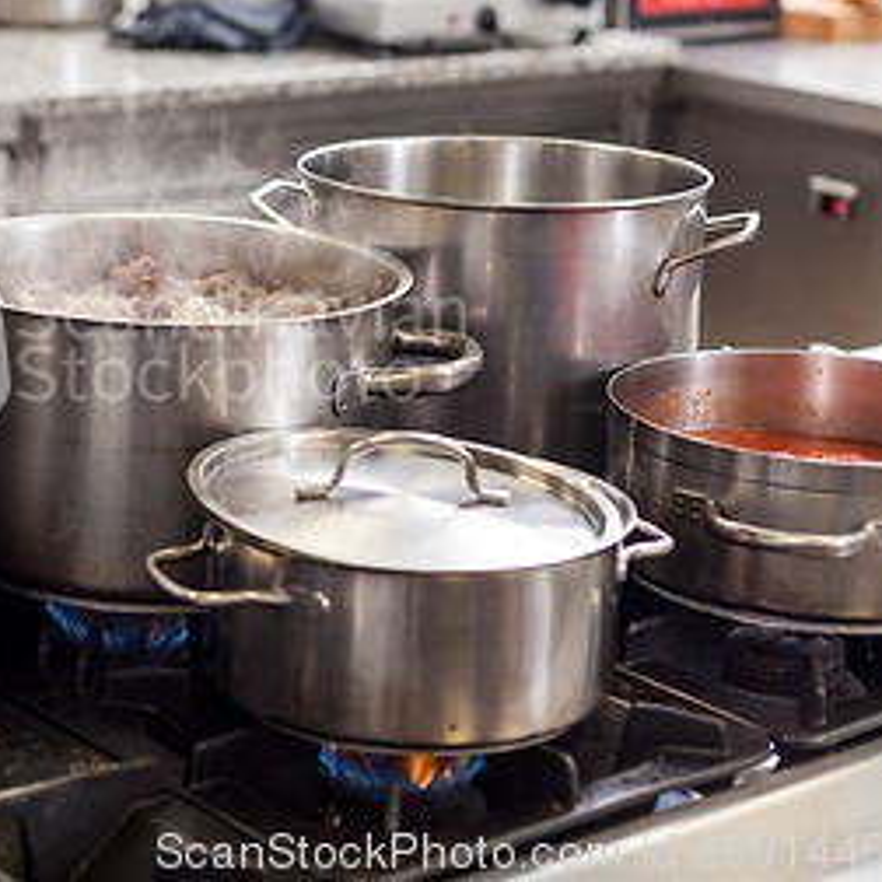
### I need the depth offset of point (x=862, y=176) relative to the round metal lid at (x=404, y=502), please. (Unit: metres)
2.24 m

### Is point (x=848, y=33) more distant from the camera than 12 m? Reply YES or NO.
NO

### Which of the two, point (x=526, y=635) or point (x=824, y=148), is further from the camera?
point (x=824, y=148)

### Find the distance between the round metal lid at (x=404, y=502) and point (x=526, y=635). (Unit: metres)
0.13 m

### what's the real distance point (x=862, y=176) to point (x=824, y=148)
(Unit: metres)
0.08 m

